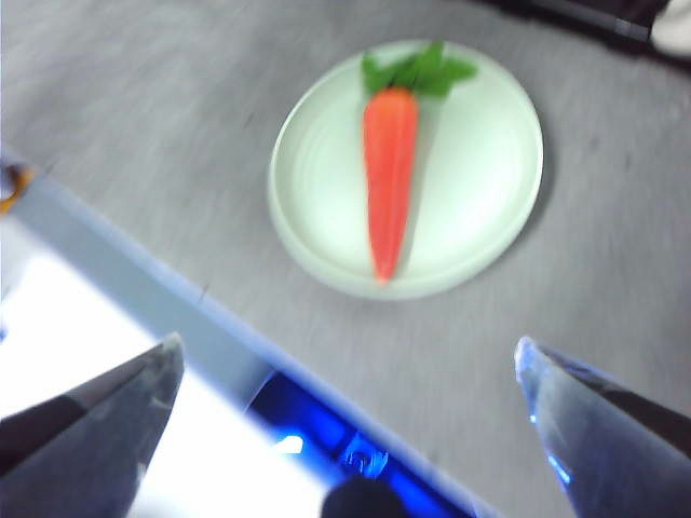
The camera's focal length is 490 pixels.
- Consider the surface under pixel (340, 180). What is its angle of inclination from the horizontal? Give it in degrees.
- Roughly 2 degrees
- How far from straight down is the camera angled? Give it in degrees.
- Roughly 22 degrees
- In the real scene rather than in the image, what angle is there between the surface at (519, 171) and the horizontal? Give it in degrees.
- Roughly 41 degrees
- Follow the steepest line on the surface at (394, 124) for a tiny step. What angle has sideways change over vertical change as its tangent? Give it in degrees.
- Roughly 79 degrees
